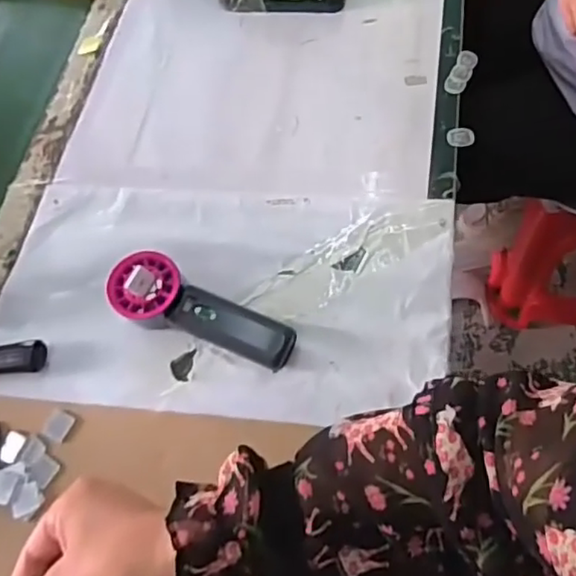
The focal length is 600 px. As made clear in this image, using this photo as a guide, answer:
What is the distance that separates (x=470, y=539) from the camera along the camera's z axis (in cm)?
33.8

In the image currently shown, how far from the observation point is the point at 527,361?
1.189 meters

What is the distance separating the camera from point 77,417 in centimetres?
55.0

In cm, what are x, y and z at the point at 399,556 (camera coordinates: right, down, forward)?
(6.8, 15.3, 37.2)

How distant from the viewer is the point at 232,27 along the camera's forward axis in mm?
676

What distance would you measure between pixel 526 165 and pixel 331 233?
412 mm

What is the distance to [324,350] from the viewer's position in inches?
20.85

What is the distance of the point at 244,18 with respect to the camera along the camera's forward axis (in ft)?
2.222

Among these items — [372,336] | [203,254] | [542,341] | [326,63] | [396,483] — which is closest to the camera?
[396,483]

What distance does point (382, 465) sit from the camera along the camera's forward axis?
0.362 meters

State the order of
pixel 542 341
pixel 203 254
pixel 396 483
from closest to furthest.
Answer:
1. pixel 396 483
2. pixel 203 254
3. pixel 542 341

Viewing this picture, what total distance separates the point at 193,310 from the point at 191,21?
372mm

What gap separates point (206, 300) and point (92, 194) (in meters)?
0.199

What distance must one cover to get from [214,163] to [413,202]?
20.9cm

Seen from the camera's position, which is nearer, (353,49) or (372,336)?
(372,336)

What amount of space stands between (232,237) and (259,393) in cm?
14.6

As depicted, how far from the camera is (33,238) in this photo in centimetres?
62.7

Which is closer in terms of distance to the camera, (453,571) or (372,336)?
(453,571)

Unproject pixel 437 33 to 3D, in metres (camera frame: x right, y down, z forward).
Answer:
(0.166, -0.283, 0.618)

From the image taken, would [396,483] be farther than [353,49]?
No

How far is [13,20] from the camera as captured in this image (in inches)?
30.18

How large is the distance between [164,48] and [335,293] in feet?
1.202

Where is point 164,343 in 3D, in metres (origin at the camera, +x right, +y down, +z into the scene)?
(-0.103, 0.043, 0.559)
